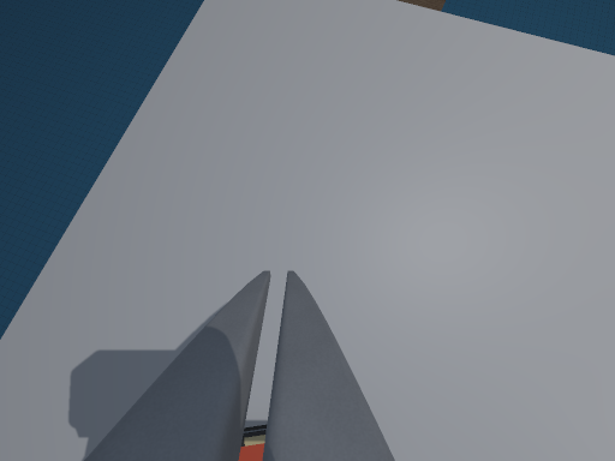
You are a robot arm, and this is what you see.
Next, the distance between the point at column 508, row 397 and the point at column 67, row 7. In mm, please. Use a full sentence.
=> distance from the point at column 508, row 397 to the point at column 67, row 7 is roughly 2144 millimetres
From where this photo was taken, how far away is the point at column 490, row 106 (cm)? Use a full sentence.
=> From the lens, the point at column 490, row 106 is about 25.6 centimetres away.
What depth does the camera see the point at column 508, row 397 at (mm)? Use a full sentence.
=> The point at column 508, row 397 is at a depth of 197 millimetres.
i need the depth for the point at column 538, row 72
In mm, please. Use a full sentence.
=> Relative to the camera, the point at column 538, row 72 sits at a depth of 264 millimetres.
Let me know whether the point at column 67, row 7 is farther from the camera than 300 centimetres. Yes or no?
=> no
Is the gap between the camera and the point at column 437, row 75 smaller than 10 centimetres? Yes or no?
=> no
